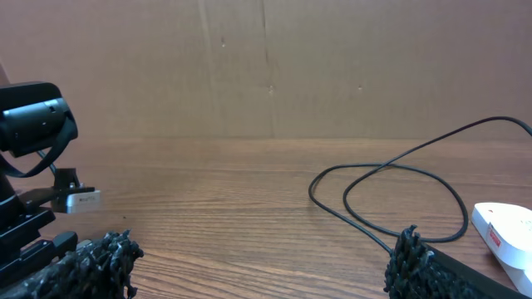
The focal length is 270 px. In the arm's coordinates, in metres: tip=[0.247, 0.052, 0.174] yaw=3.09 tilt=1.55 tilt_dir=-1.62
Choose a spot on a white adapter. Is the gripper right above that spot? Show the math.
White adapter: at (501, 219)
Going straight down, the gripper lands: below the picture
Gap right in the picture ~ 0.248 m
Gap up in the picture ~ 0.161 m
Picture right, in the arm's axes = (cos(yaw), sin(yaw)) = (cos(3.09), sin(3.09)) = (-0.999, 0.052)
Picture up, in the arm's axes = (-sin(yaw), cos(yaw)) = (-0.052, -0.999)
Move = gap right * picture right + gap up * picture up = 0.248 * (-0.999, 0.052) + 0.161 * (-0.052, -0.999) = (-0.256, -0.148) m
New position = tip + move = (0.247, 0.052) + (-0.256, -0.148) = (-0.009, -0.096) m
Distance to move = sqrt((-0.256)**2 + (-0.148)**2) = 0.296 m
Lined up (within 0.02 m)? 0.296 >= 0.02, so no
